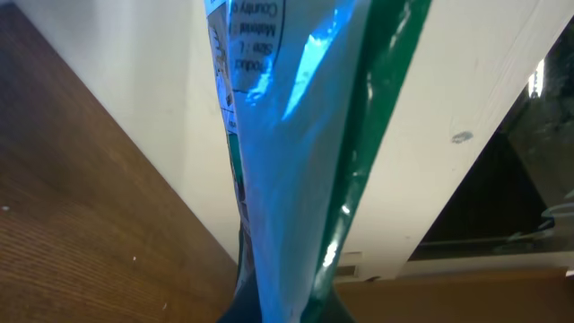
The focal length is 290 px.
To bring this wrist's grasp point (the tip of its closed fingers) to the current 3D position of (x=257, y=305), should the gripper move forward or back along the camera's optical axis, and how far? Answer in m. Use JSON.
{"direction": "back", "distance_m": 0.033}

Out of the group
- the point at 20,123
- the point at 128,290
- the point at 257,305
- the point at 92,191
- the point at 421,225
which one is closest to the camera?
the point at 257,305

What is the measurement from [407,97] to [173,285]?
1.110 ft

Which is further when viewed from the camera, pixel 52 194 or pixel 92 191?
pixel 92 191

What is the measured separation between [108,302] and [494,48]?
14.74 inches

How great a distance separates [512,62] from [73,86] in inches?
13.85

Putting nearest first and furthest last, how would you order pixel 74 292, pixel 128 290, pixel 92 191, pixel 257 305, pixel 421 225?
pixel 257 305 < pixel 74 292 < pixel 92 191 < pixel 128 290 < pixel 421 225

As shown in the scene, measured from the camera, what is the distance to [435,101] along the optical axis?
26.6 centimetres

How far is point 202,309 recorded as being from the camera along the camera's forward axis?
43.7 cm

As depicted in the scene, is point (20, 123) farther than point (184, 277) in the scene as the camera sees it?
No

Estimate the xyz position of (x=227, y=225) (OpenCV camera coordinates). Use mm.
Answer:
(-94, 108, 480)

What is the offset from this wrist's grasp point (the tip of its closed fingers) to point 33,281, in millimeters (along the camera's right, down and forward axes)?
(-157, 41, 86)

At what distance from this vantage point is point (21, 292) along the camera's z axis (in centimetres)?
17.3

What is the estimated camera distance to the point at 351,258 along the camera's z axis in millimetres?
622

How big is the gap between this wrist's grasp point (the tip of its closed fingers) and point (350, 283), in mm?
783

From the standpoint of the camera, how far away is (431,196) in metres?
0.42

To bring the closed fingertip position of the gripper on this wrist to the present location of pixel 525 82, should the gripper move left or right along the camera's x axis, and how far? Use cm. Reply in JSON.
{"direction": "right", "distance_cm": 20.9}

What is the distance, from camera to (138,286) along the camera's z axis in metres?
0.29

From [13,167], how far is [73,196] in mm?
48

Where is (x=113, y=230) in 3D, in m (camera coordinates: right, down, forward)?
(-0.153, 0.062, 0.258)

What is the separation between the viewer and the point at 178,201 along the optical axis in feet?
1.28

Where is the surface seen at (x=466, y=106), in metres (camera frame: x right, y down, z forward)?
(0.171, -0.051, 0.271)

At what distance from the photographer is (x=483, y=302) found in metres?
0.77

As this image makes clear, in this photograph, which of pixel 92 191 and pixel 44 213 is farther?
pixel 92 191

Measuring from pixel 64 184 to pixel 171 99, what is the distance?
10.6 cm

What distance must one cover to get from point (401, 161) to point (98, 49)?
1.039 ft

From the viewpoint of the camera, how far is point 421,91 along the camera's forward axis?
25.6 cm
